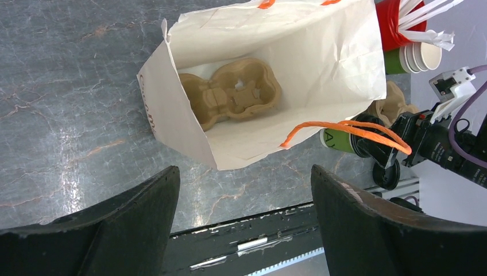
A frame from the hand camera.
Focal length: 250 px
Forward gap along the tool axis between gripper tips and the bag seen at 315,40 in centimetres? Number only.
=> 22.8
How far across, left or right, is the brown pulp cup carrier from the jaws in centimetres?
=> left 0.8
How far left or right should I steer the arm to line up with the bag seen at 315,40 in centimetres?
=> right 9.4
